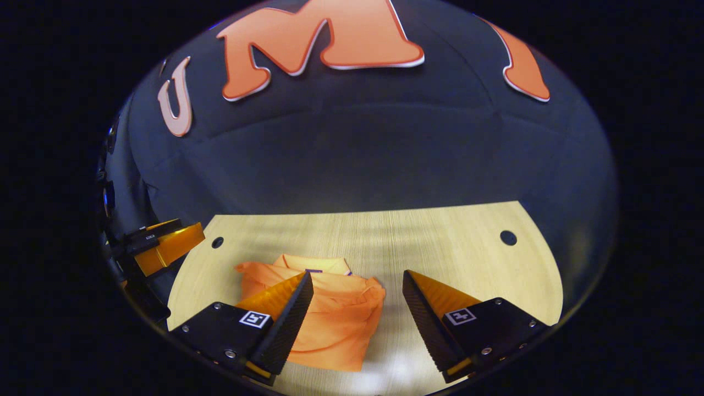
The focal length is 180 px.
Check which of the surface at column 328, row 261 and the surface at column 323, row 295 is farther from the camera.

surface at column 328, row 261

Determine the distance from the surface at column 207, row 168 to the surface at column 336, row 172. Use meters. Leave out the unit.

0.380

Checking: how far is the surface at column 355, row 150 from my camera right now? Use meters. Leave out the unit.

0.313

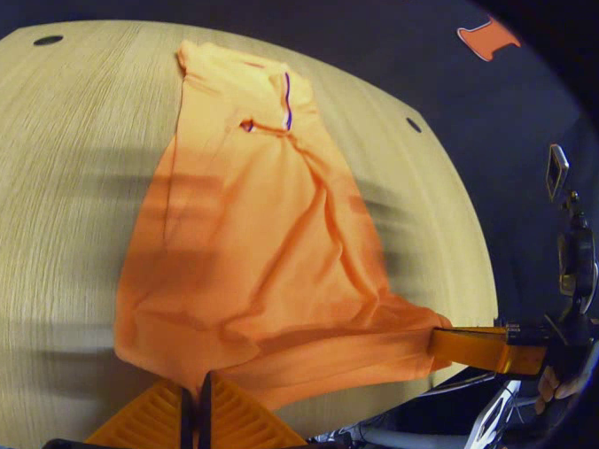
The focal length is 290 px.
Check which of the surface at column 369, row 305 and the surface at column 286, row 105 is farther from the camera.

surface at column 286, row 105

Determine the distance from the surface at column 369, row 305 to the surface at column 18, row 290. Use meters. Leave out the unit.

0.320

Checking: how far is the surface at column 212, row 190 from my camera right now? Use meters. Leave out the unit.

0.256

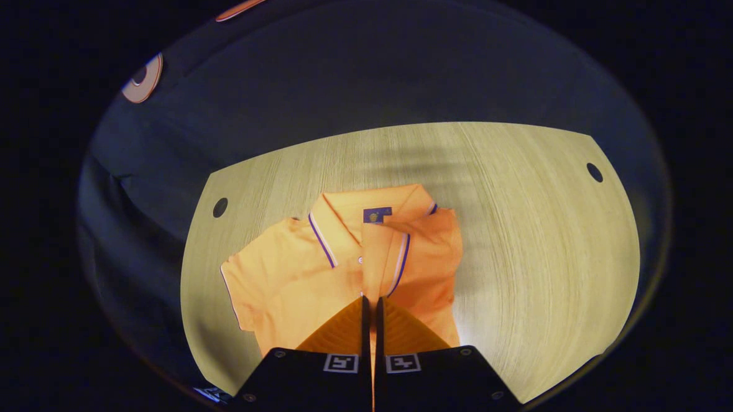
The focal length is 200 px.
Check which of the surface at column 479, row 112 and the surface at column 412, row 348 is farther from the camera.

surface at column 479, row 112

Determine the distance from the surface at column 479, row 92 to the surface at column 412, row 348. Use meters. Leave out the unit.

0.378

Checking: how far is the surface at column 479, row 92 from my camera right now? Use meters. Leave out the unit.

0.242

